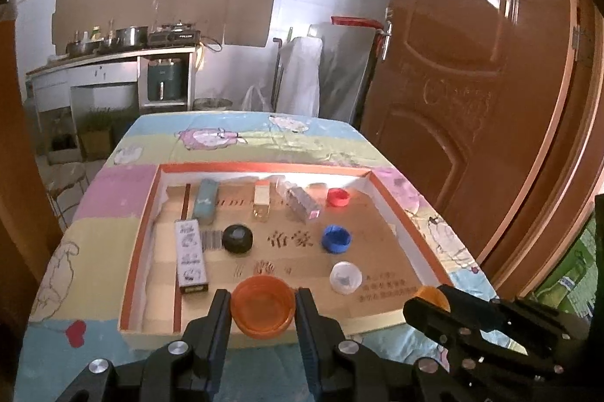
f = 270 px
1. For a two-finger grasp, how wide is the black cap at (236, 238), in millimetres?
29 millimetres
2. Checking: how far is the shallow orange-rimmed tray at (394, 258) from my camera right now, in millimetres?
280 millimetres
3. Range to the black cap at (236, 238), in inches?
10.0 inches
